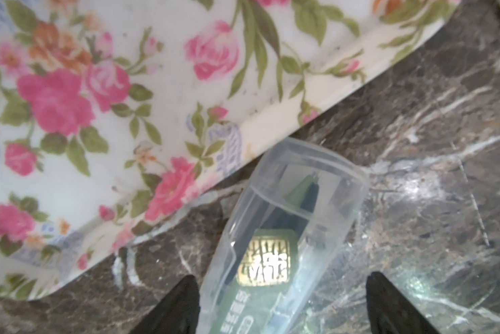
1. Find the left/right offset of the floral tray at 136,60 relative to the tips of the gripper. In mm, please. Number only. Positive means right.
-54
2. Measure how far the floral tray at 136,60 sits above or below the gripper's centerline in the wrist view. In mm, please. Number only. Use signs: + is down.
-80
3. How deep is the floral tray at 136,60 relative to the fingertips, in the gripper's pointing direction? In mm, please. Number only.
24
